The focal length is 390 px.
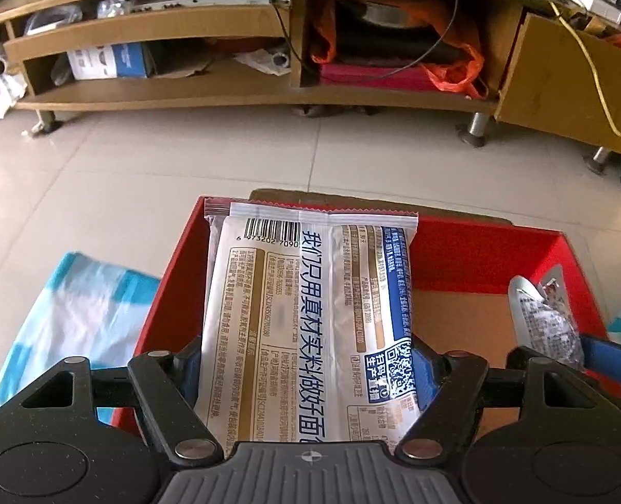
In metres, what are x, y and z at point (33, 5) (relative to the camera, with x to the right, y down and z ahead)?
(-0.584, -0.516, 0.523)

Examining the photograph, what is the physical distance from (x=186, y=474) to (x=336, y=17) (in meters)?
0.76

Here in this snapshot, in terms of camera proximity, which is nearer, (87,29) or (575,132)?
(87,29)

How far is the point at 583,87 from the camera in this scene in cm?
55.1

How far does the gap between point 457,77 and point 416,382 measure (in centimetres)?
69.1

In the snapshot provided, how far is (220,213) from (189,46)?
832 mm

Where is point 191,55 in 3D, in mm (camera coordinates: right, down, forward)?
(-277, -458, 789)

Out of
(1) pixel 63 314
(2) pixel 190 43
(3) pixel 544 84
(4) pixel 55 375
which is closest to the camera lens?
(4) pixel 55 375

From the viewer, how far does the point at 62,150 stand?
0.79m

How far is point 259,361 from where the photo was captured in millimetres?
122

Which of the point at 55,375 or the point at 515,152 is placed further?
the point at 515,152

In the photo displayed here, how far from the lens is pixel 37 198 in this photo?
69.7 centimetres

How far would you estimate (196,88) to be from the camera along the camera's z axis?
2.365 ft

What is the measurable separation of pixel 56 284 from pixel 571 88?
0.84 metres

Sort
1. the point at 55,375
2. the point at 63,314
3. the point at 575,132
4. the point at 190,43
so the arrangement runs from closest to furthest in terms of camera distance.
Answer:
1. the point at 55,375
2. the point at 63,314
3. the point at 575,132
4. the point at 190,43

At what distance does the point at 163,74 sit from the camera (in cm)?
75.1

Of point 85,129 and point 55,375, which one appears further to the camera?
point 85,129

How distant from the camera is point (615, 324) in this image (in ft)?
0.97

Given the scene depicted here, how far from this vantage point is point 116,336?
253mm

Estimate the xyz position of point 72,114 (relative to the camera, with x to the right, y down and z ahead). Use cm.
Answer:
(-66.4, -38.1, 87.7)

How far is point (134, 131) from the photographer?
82.3 cm

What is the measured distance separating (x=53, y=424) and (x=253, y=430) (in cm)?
6.6

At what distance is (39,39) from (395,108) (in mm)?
856
